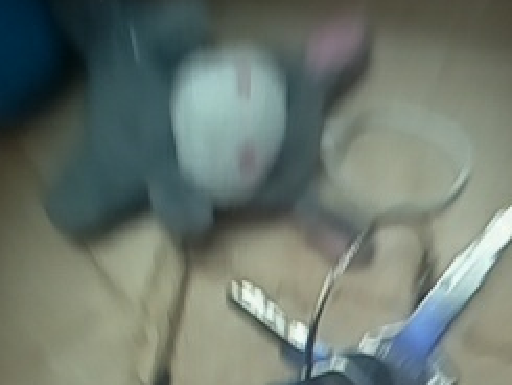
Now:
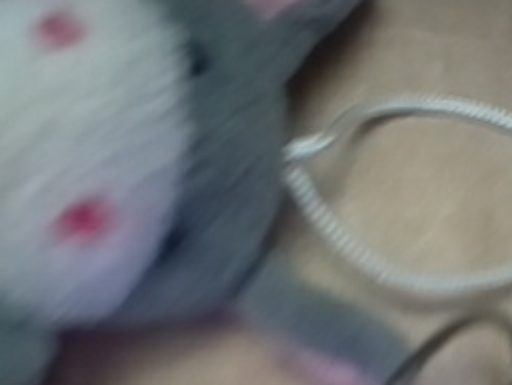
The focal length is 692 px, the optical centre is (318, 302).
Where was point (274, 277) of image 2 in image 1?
[311, 195]
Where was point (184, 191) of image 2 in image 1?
[280, 150]
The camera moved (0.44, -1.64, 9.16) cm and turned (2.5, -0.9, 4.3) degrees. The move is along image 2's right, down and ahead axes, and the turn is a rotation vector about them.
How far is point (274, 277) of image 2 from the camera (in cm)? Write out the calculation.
Same point in image 1: (311, 195)
Lens distortion: small
Corrected for the turn = (311, 195) rotated by (-2.5, 0.9, -4.3) degrees = (315, 226)
Shift in y = 226 − 277 = -51 px
Pixels from centre = 226 − 302 = -76 px
Depth = (focal length × move down − pixels from centre × move ahead) ÷ shift = (692 × (-1.64) − (-76) × 9.16) ÷ (-51) = (-1134.88 − (-696.16)) ÷ (-51) = -438.72 ÷ (-51) = 8.6 cm
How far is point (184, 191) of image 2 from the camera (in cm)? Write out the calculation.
Same point in image 1: (280, 150)
Lens distortion: small
Corrected for the turn = (280, 150) rotated by (-2.5, 0.9, -4.3) degrees = (281, 184)
Shift in x = 281 − 184 = 97 px
Pixels from centre = 281 − 318 = -37 px
Depth = (focal length × move right − pixels from centre × move ahead) ÷ shift = (692 × 0.44 − (-37) × 9.16) ÷ 97 = (304.48 − (-338.92)) ÷ 97 = 643.4 ÷ 97 = 6.6 cm
